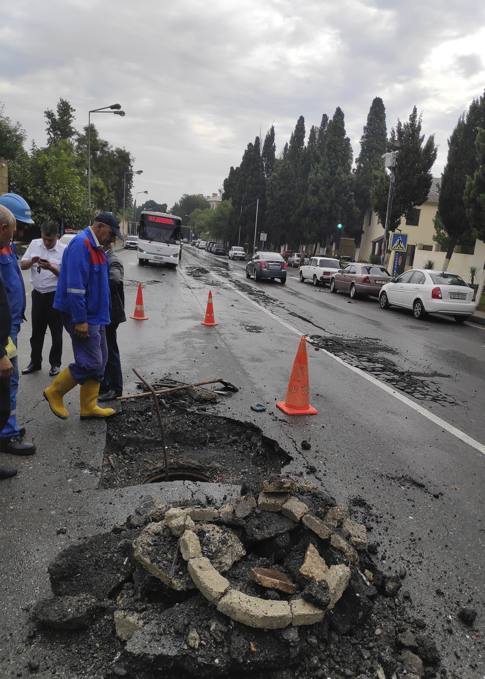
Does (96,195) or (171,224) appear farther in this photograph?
(96,195)

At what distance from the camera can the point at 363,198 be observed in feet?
171

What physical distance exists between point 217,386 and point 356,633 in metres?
4.23

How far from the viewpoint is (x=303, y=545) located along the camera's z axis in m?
2.80

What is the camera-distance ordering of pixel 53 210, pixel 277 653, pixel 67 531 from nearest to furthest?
pixel 277 653, pixel 67 531, pixel 53 210

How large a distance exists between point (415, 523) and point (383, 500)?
0.33m

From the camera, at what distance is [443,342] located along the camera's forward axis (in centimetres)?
1136

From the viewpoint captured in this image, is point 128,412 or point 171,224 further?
point 171,224

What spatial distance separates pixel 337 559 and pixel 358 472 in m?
1.65

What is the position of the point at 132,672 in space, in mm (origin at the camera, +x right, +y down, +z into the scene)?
(-475, 1442, 2131)

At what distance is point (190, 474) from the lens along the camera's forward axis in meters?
4.35

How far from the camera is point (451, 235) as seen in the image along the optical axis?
2556 centimetres

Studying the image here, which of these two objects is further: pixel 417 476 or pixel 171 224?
pixel 171 224

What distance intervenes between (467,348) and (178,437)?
26.4 ft

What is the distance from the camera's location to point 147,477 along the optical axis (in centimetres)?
420

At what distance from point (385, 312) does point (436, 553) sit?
1428cm

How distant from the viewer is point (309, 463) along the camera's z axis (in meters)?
4.38

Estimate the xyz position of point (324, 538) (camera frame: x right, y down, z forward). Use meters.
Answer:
(0.46, 1.13, 2.79)

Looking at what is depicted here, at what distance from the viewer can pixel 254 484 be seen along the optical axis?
3.71 m

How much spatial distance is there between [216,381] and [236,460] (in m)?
1.54

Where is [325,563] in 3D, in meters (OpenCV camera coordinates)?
(0.44, 1.20, 2.64)

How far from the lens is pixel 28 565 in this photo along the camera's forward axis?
2783mm

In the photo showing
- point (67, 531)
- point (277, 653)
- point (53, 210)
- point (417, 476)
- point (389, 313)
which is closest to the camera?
point (277, 653)
